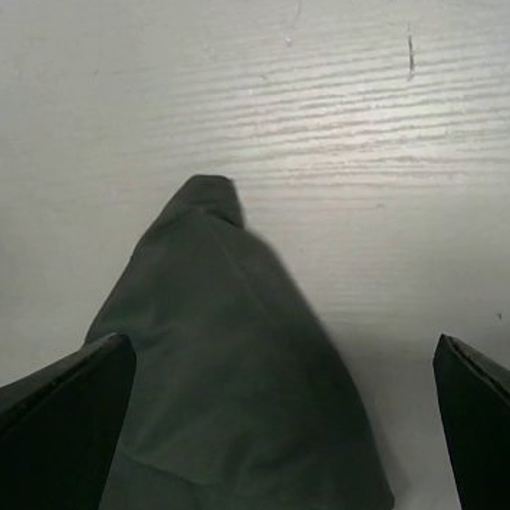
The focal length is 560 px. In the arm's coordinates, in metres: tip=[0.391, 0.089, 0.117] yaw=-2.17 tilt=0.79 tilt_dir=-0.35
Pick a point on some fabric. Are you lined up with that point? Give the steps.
Fabric: pixel (246, 502)
Going straight down, the gripper lands at: (350, 294)
Error right in the picture ≈ -0.040 m
Error up in the picture ≈ -0.090 m
Picture right, in the arm's axes = (cos(yaw), sin(yaw)) = (cos(-2.17), sin(-2.17)) = (-0.564, -0.826)
Picture up, in the arm's axes = (-sin(yaw), cos(yaw)) = (0.826, -0.564)
Move = error right · picture right + error up · picture up = -0.040 · (-0.564, -0.826) + (-0.090) · (0.826, -0.564) = (-0.052, 0.084) m
Target = tip + move = (0.391, 0.089) + (-0.052, 0.084) = (0.339, 0.173) m
Distance to move = √((-0.052)² + 0.084²) = 0.099 m
Lined up (within 0.02 m)? 0.099 ≥ 0.02, so no
